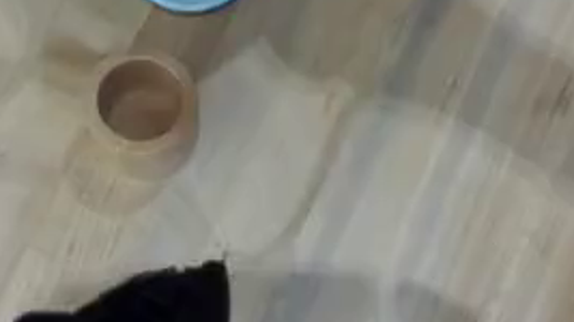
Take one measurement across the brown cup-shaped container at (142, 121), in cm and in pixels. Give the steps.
Actual size: about 5.3 cm
Edges: (91, 116), (196, 116)
Apparent size = 196 - 91 = 105 px
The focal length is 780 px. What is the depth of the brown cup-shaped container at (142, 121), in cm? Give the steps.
Depth = focal length * actual size / apparent size = 780 * 5.3 / 105 = 39.4 cm
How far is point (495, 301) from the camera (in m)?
0.448
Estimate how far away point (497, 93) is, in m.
0.467
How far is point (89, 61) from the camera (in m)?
0.458
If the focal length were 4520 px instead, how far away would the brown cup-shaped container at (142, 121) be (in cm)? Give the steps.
Depth = focal length * actual size / apparent size = 4520 * 5.3 / 105 = 228.2 cm
